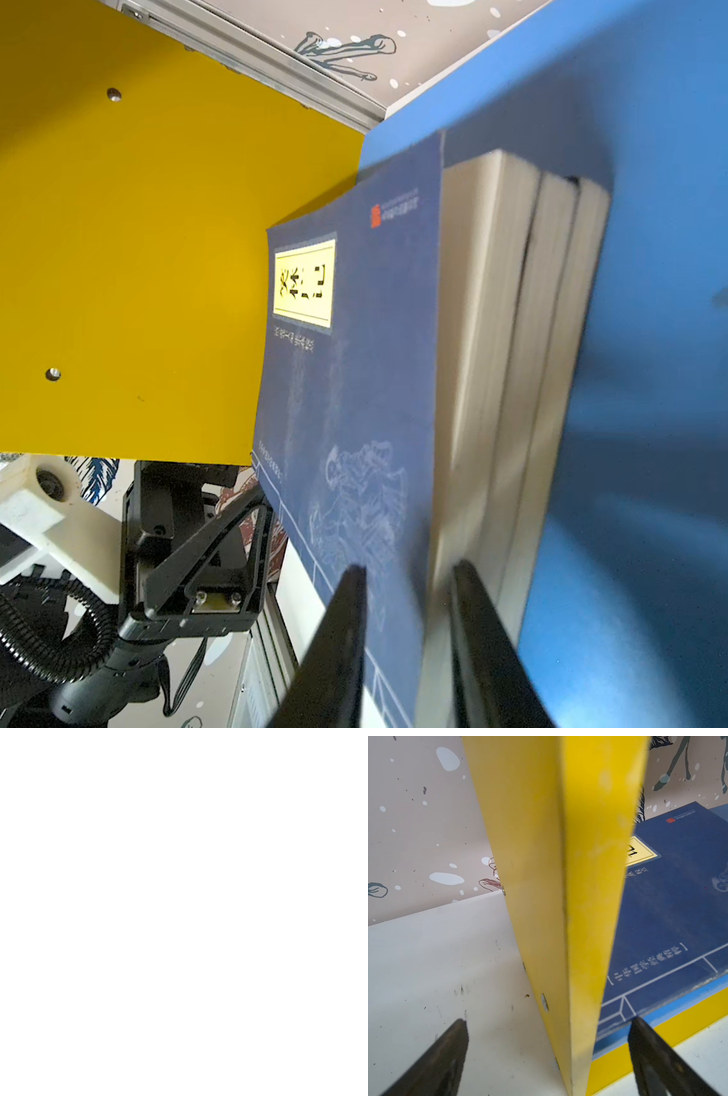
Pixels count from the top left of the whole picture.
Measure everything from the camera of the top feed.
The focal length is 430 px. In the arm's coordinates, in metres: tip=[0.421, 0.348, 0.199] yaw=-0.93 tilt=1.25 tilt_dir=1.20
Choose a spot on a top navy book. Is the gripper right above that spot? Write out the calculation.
Top navy book: pixel (347, 357)
Spot straight below the gripper: (407, 584)
Error right in the picture ≈ -0.023 m
Error up in the picture ≈ 0.058 m
Picture right, in the arm's axes = (cos(yaw), sin(yaw)) = (cos(-0.93), sin(-0.93)) = (0.598, -0.802)
Picture up, in the arm's axes = (-sin(yaw), cos(yaw)) = (0.802, 0.598)
Move = error right × picture right + error up × picture up = -0.023 × (0.598, -0.802) + 0.058 × (0.802, 0.598) = (0.033, 0.053) m
Target = tip + move = (0.421, 0.348) + (0.033, 0.053) = (0.454, 0.401) m
Length of the move = √(0.033² + 0.053²) = 0.062 m
Lined up (within 0.02 m)? 0.062 ≥ 0.02, so no
